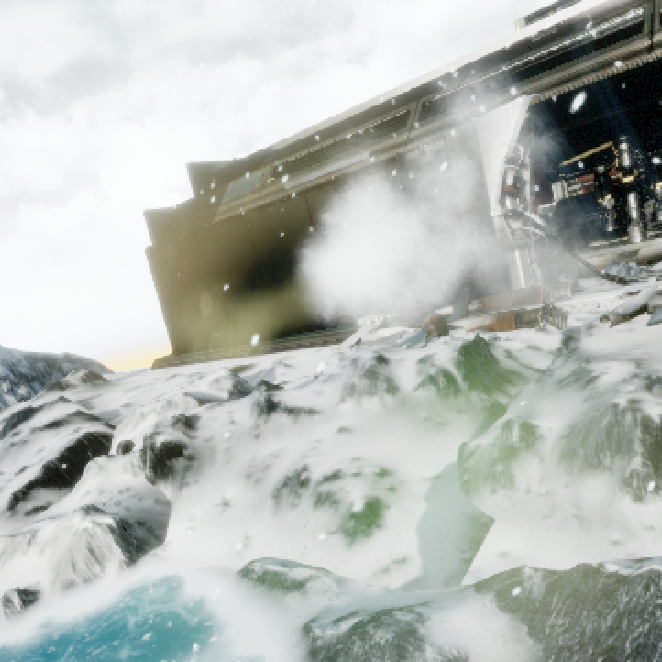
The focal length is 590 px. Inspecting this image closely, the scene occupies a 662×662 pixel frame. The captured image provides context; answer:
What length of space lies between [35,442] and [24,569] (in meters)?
3.30

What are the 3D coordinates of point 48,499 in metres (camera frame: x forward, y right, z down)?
(7.03, -3.57, 2.13)

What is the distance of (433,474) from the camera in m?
5.14

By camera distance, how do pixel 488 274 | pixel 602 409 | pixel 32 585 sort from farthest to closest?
pixel 488 274 > pixel 32 585 > pixel 602 409

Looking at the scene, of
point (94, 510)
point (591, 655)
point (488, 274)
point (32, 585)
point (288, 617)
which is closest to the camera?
point (591, 655)

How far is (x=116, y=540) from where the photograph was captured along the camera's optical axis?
17.6 ft

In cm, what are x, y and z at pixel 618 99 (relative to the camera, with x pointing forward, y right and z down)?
(1423, 647, -520)

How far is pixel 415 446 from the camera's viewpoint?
18.3 feet

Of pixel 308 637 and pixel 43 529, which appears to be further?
pixel 43 529

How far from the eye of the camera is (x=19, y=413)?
1046 centimetres

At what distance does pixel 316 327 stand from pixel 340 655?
869 cm

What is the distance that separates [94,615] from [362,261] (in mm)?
7426

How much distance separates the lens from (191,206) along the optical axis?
47.2 feet

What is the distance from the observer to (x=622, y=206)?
577 inches

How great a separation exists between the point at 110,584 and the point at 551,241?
16.4 metres

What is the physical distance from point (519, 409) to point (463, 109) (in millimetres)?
5995

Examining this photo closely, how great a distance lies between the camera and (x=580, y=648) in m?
2.90

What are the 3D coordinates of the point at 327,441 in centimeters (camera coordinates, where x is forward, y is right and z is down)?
(594, -6, 113)

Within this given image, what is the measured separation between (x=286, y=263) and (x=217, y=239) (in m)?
1.98

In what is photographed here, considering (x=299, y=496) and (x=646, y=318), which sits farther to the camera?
(x=646, y=318)

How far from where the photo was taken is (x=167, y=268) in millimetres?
13967

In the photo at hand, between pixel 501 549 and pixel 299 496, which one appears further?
pixel 299 496

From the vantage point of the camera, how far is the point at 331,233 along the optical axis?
36.3 feet
